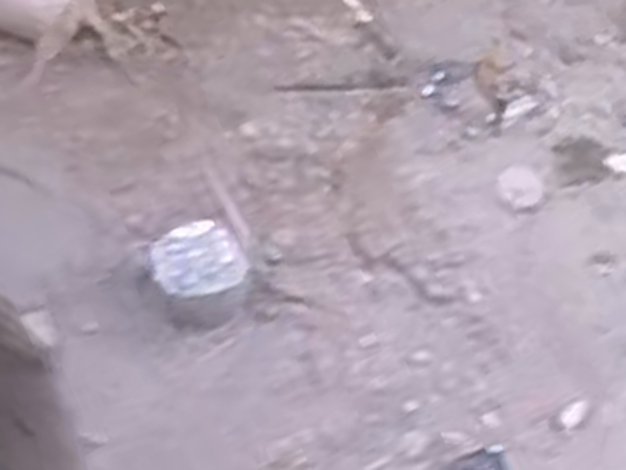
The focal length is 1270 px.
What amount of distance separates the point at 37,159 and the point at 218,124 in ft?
0.834

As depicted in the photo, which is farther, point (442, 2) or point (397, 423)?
point (442, 2)

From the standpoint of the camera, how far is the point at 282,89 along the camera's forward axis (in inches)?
71.24

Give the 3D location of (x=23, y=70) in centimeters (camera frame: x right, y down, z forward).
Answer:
(-41.3, -23.4, 182.3)

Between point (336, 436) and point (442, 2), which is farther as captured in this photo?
point (442, 2)

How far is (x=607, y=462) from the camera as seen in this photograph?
1.543 meters

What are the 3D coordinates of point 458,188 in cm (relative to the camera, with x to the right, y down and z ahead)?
(20.0, -6.3, 174.1)

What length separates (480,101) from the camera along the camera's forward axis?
1.808 metres

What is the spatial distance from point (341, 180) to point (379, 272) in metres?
0.159

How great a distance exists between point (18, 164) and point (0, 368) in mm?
817

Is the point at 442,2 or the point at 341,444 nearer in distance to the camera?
the point at 341,444

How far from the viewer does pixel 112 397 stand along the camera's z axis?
1579 mm

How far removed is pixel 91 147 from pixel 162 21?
0.229 m

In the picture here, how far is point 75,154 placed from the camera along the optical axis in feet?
5.793

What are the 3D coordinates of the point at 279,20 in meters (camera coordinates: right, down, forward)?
(-0.050, -0.317, 1.880)

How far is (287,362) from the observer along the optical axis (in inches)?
63.62

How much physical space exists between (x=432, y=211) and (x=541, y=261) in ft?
0.535

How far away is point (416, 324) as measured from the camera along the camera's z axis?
1.636 meters

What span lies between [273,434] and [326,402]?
3.04 inches

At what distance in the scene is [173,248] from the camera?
1580mm

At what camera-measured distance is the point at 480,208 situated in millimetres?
1727
